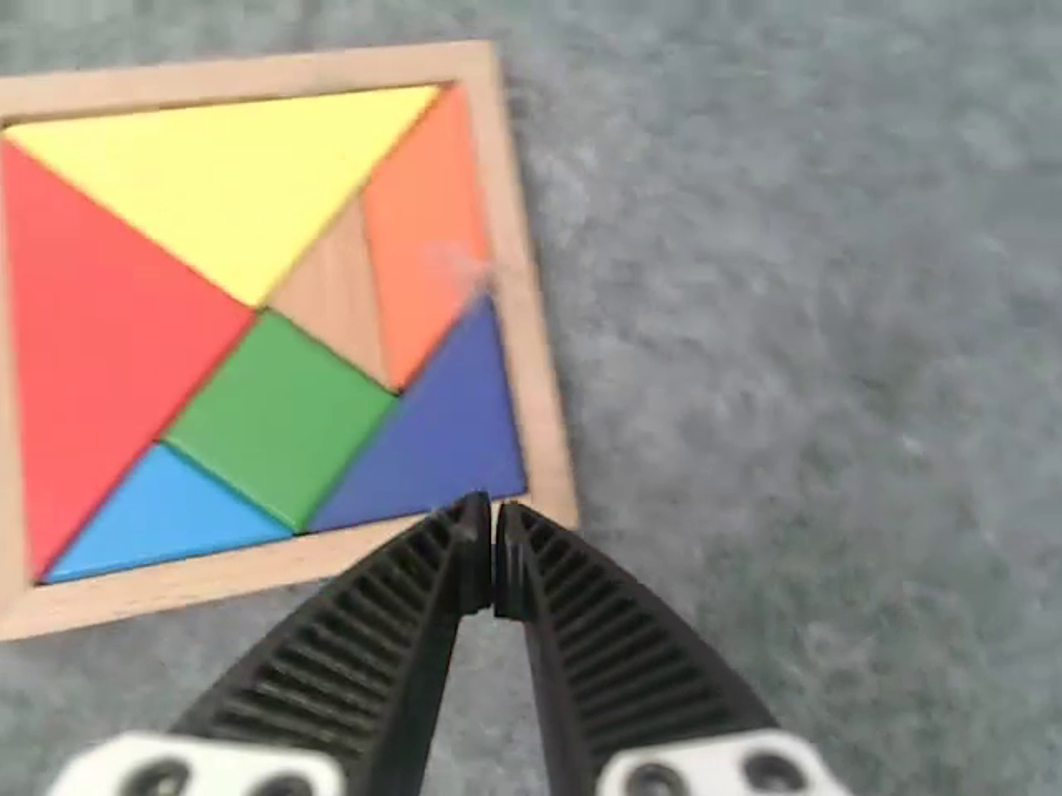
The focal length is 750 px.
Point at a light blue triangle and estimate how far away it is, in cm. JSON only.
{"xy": [168, 516], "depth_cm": 16.0}
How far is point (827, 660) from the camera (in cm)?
17.8
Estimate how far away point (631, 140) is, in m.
0.200
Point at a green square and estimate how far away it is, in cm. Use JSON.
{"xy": [284, 417], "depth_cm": 16.7}
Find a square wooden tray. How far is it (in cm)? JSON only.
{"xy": [528, 355], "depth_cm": 17.9}
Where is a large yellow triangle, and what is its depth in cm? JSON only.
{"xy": [234, 174], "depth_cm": 17.8}
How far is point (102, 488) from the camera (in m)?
0.160
